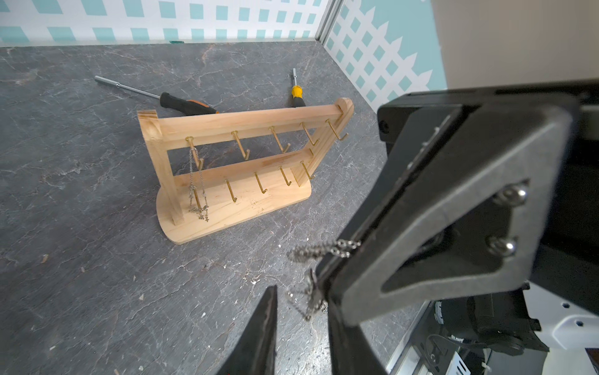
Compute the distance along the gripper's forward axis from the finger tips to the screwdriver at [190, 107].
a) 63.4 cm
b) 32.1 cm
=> b)
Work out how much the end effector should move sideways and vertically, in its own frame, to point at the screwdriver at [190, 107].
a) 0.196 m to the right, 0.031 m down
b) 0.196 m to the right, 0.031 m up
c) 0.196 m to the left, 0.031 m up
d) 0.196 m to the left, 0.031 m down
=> c)
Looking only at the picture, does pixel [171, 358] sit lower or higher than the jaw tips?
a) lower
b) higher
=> a)
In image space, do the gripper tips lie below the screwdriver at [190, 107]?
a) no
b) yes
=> b)
